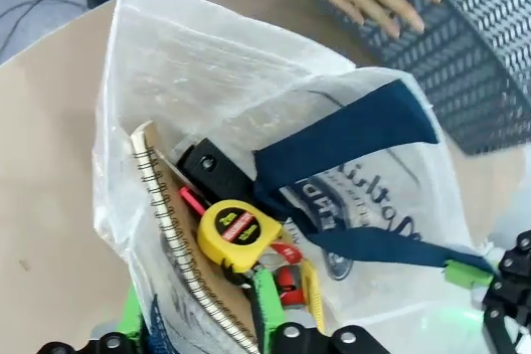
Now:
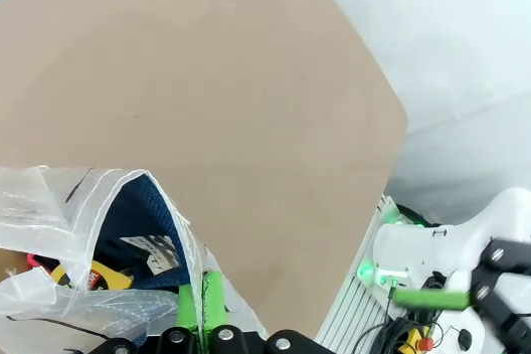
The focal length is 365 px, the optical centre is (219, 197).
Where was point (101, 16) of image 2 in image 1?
[282, 3]
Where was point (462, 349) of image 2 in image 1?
out of view
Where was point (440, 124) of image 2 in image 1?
out of view
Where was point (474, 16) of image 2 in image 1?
out of view
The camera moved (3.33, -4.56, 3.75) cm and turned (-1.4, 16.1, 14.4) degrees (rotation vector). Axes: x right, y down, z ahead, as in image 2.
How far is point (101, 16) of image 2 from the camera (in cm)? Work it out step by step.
In image 1: (282, 3)
Lens distortion: too large to triangulate
Depth ≈ 34.7 cm
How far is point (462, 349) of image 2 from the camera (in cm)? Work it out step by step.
In image 1: out of view, so can't triangulate
Depth ≈ 96.1 cm
